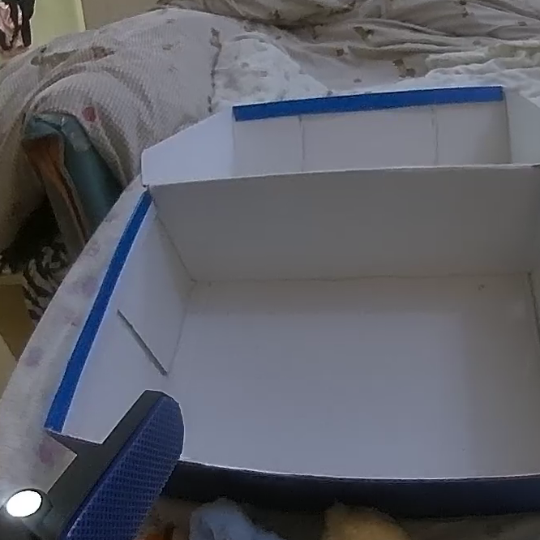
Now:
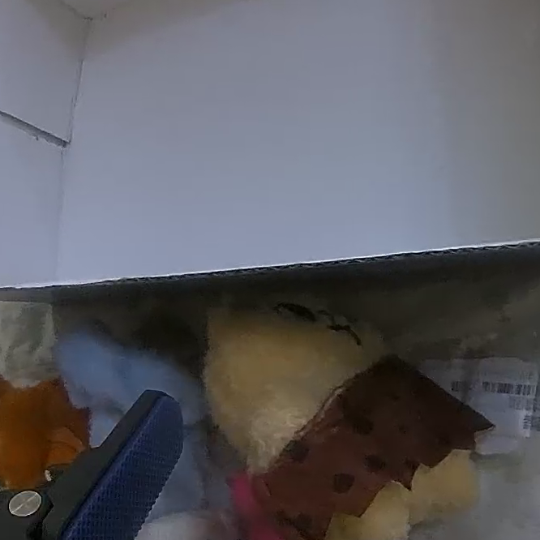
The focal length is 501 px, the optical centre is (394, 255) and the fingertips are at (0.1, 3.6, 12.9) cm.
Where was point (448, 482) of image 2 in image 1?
out of view
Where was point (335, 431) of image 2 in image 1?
out of view
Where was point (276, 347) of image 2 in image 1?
[381, 529]
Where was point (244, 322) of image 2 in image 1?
[360, 513]
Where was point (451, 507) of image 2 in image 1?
out of view
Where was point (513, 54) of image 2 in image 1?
[512, 382]
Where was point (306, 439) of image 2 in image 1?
out of view
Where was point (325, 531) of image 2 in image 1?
out of view
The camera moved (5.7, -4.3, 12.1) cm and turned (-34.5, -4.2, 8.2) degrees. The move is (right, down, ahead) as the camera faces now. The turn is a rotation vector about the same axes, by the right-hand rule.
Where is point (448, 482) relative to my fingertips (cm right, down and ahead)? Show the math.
Match in image 1: out of view, so can't triangulate
Estimated depth: about 15.4 cm
Right of the camera: about 1.8 cm
Down from the camera: about 7.5 cm
Offset = (right, down, depth) - fingertips = (1.8, 7.5, 15.4) - (0.1, 3.6, 12.9) = (1.7, 3.9, 2.5) cm
Would closing now pinch that exact spot? no
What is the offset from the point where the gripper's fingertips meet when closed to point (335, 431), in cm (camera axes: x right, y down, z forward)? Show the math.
Match in image 1: out of view, so can't triangulate
Estimated depth: about 12.9 cm
Right of the camera: about -1.6 cm
Down from the camera: about 4.7 cm
Offset = (right, down, depth) - fingertips = (-1.6, 4.7, 12.9) - (0.1, 3.6, 12.9) = (-1.7, 1.1, 0.0) cm
Would closing now pinch that exact spot? maybe
